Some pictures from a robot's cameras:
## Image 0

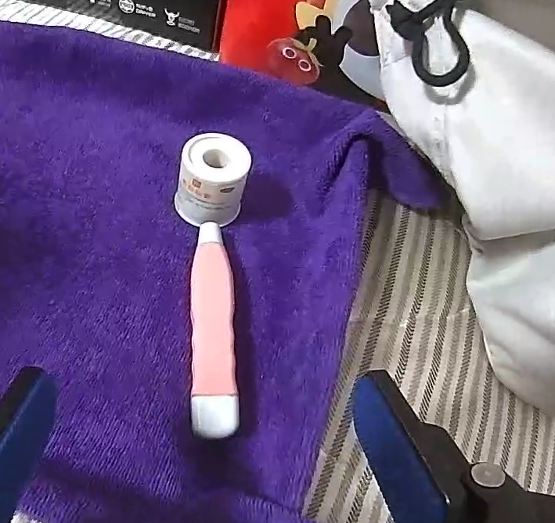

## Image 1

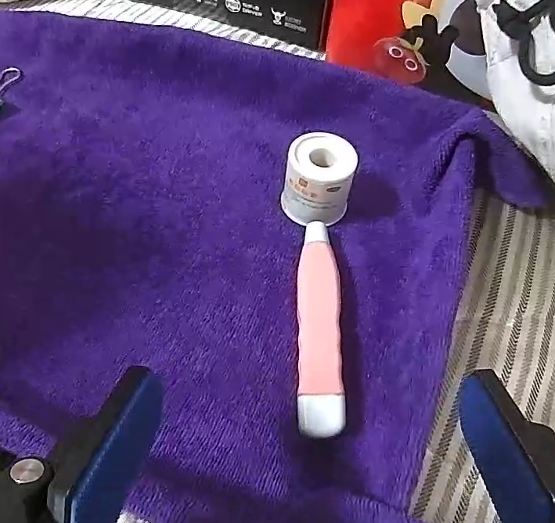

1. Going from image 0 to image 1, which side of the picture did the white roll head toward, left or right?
Right
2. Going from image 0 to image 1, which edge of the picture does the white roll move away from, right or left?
Left
